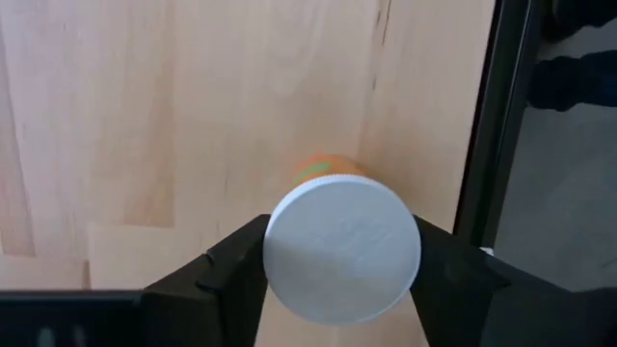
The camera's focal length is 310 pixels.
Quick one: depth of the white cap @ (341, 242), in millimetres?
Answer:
85 mm
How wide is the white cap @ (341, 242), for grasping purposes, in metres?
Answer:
0.043 m
